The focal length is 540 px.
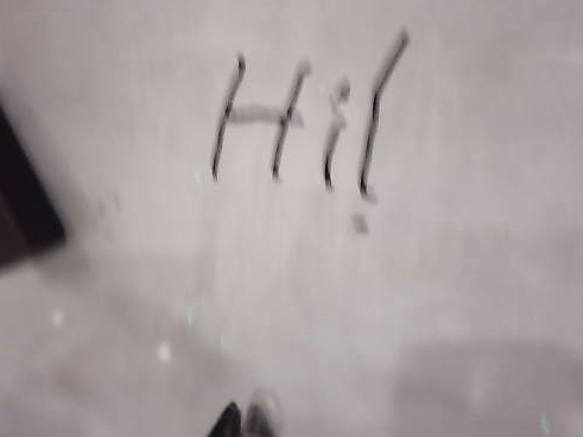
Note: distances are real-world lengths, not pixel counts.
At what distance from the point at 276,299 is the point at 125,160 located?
4.64 inches

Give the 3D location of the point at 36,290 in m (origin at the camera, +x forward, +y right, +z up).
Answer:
(0.371, -0.175, -0.049)

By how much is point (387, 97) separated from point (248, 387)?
0.592 ft

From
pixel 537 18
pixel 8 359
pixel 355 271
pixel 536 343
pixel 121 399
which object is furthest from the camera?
pixel 8 359

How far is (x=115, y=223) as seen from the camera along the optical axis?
1.064 ft

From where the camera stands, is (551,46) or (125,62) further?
(125,62)

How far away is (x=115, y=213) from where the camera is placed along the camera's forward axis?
0.322 metres

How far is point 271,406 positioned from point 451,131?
0.182 m

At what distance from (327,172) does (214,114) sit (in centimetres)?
6.8

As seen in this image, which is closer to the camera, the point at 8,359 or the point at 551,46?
the point at 551,46

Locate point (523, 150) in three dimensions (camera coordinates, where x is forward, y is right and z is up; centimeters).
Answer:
(21.9, 9.3, 2.8)

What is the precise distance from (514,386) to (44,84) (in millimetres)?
301

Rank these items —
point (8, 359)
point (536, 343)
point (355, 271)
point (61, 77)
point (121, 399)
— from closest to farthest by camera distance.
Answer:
point (536, 343) < point (355, 271) < point (61, 77) < point (121, 399) < point (8, 359)

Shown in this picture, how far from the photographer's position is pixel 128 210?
1.040 ft

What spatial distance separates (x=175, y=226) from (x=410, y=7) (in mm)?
168

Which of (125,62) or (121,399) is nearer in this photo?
(125,62)

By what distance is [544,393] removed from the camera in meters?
0.240

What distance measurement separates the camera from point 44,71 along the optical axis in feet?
1.045

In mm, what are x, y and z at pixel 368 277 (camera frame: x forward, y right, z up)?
(262, 37, -28)

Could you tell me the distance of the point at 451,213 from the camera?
237 millimetres

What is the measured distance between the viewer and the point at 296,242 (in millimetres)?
275

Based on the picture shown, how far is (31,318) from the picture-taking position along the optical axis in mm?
382

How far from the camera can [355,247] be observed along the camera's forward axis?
0.261 metres
